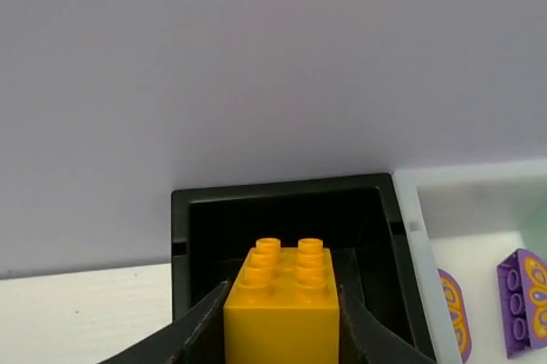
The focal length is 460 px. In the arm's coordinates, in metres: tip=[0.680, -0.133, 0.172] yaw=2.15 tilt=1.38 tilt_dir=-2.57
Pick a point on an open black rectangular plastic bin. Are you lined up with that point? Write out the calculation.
Open black rectangular plastic bin: pixel (282, 192)
Going straight down, the gripper lands at: (284, 293)
Offset right in the picture ≈ -0.003 m
Offset up in the picture ≈ 0.085 m
Picture right, in the arm's axes = (cos(yaw), sin(yaw)) = (cos(2.15), sin(2.15)) = (-0.547, 0.837)
Picture up, in the arm's axes = (-sin(yaw), cos(yaw)) = (-0.837, -0.547)
Move = offset right × picture right + offset up × picture up = -0.003 × (-0.547, 0.837) + 0.085 × (-0.837, -0.547) = (-0.070, -0.049) m
Goal = tip + move = (0.680, -0.133) + (-0.070, -0.049) = (0.610, -0.182) m
Length of the move = √((-0.070)² + (-0.049)²) = 0.085 m
Lined up (within 0.02 m)? 0.085 ≥ 0.02, so no
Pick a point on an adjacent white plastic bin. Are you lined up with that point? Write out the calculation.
Adjacent white plastic bin: pixel (493, 178)
Going straight down, the gripper lands at: (284, 293)
Offset right in the picture ≈ 0.117 m
Offset up in the picture ≈ 0.102 m
Picture right, in the arm's axes = (cos(yaw), sin(yaw)) = (cos(2.15), sin(2.15)) = (-0.547, 0.837)
Picture up, in the arm's axes = (-sin(yaw), cos(yaw)) = (-0.837, -0.547)
Move = offset right × picture right + offset up × picture up = 0.117 × (-0.547, 0.837) + 0.102 × (-0.837, -0.547) = (-0.149, 0.042) m
Goal = tip + move = (0.680, -0.133) + (-0.149, 0.042) = (0.531, -0.091) m
Length of the move = √((-0.149)² + 0.042²) = 0.155 m
Lined up (within 0.02 m)? 0.155 ≥ 0.02, so no
